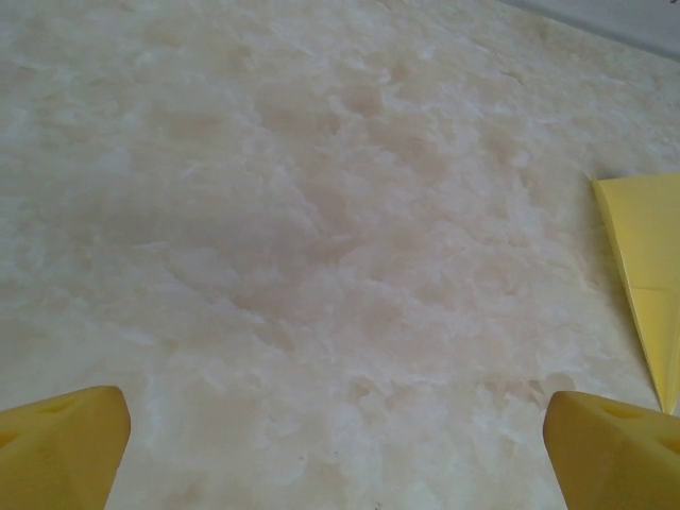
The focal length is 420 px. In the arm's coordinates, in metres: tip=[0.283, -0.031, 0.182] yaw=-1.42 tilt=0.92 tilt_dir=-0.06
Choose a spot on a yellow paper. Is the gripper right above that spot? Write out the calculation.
Yellow paper: pixel (641, 206)
Where the gripper would land: (255, 435)
Error right in the image ≈ 0.298 m
Error up in the image ≈ 0.179 m
Image right, in the arm's axes = (cos(yaw), sin(yaw)) = (cos(-1.42), sin(-1.42)) = (0.150, -0.989)
Image up, in the arm's axes = (-sin(yaw), cos(yaw)) = (0.989, 0.150)
Move = error right × image right + error up × image up = 0.298 × (0.150, -0.989) + 0.179 × (0.989, 0.150) = (0.222, -0.268) m
Target = tip + move = (0.283, -0.031) + (0.222, -0.268) = (0.505, -0.299) m
Distance to move = √(0.222² + (-0.268)²) = 0.348 m
Lined up (within 0.02 m)? 0.348 ≥ 0.02, so no
